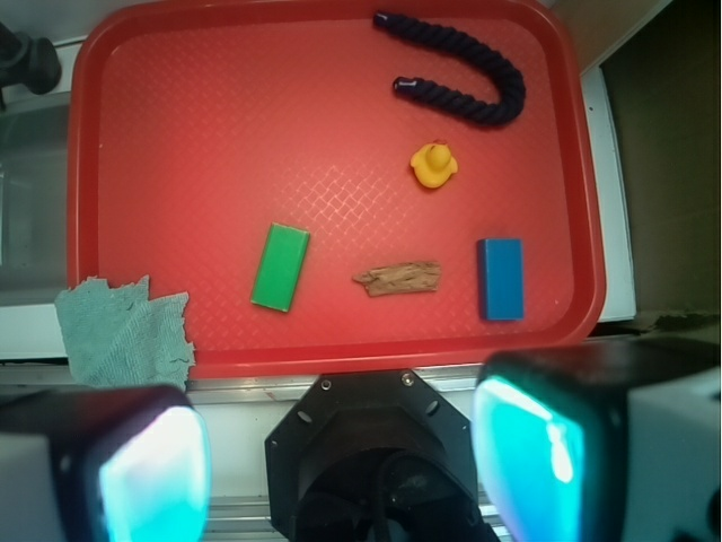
1. What's the z-distance of the brown wood chip seen at <398, 278> from the camera?
(A) 26.5 cm
(B) 51.8 cm
(C) 13.5 cm
(D) 101.3 cm
(A)
2. how far away is the red tray seen at <181, 137> from the surface at <272, 190>
(A) 8.2 cm
(B) 5.3 cm
(A)
3. Using depth, how far is the green block seen at <280, 267> from the teal cloth seen at <122, 333>?
(A) 3.0 cm
(B) 12.7 cm
(C) 6.1 cm
(B)
4. How far is the teal cloth seen at <122, 333> from where the picture was taken?
(A) 51.3 cm
(B) 13.7 cm
(C) 7.1 cm
(D) 26.5 cm
(D)
5. What's the distance to the red tray seen at <181, 137> from the camera position?
(A) 27.8 cm
(B) 79.5 cm
(C) 16.4 cm
(D) 47.0 cm
(A)
